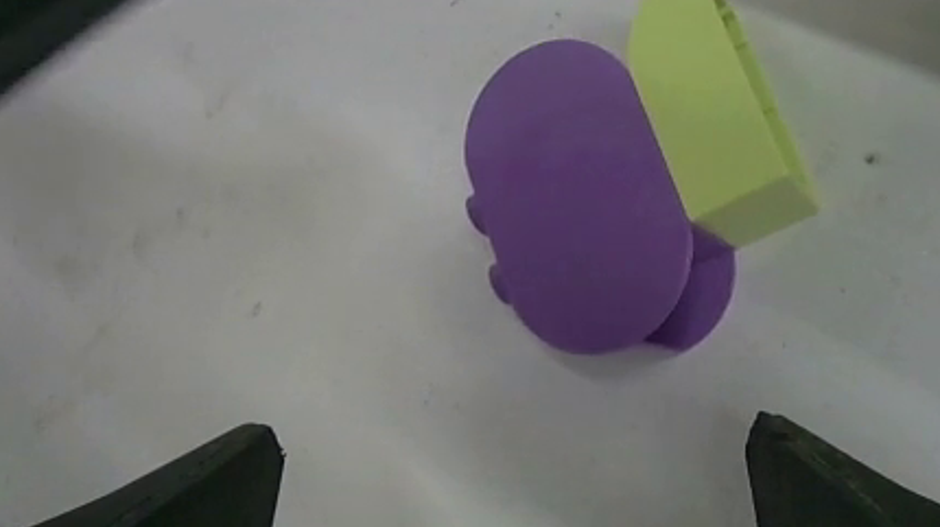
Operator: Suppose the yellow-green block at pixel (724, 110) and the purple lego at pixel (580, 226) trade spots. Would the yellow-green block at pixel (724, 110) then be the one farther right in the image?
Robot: no
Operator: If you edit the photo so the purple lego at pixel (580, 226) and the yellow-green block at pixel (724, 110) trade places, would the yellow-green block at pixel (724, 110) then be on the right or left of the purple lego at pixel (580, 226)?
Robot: left
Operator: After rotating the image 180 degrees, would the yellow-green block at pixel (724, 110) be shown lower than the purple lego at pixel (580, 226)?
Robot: yes
